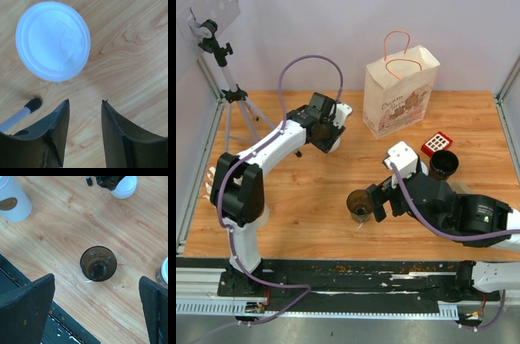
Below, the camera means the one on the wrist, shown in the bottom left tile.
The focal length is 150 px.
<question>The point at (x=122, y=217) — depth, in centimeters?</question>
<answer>49.1 cm.</answer>
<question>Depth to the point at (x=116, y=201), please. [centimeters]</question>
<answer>51.0 cm.</answer>
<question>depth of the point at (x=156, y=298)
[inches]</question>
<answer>3.6 in.</answer>
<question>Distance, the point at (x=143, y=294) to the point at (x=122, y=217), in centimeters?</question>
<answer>41.2 cm.</answer>
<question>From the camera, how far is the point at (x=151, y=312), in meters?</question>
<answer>0.104 m.</answer>
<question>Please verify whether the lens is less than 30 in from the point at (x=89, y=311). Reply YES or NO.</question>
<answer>YES.</answer>
